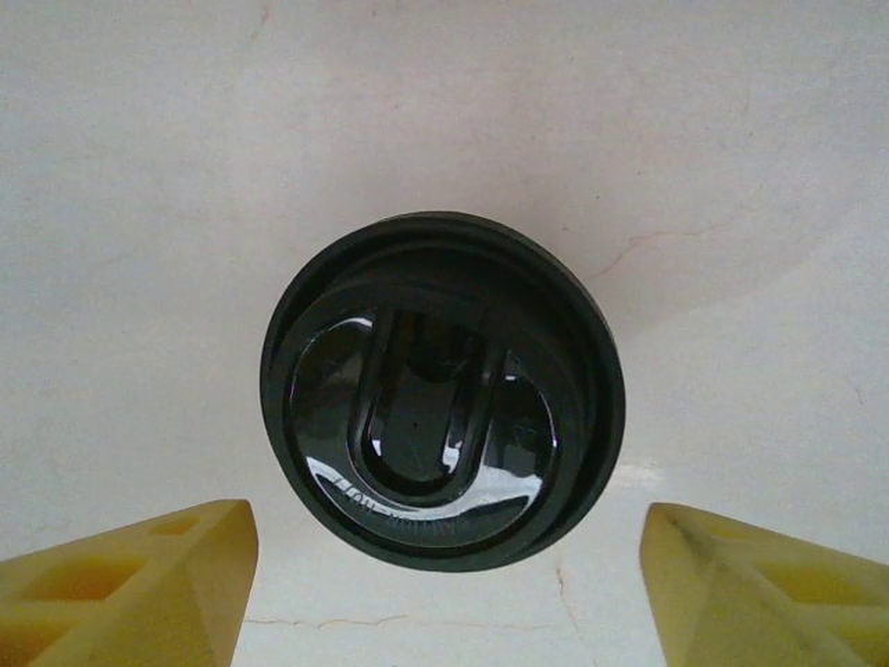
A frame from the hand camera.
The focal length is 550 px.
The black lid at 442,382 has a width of 0.084 m.
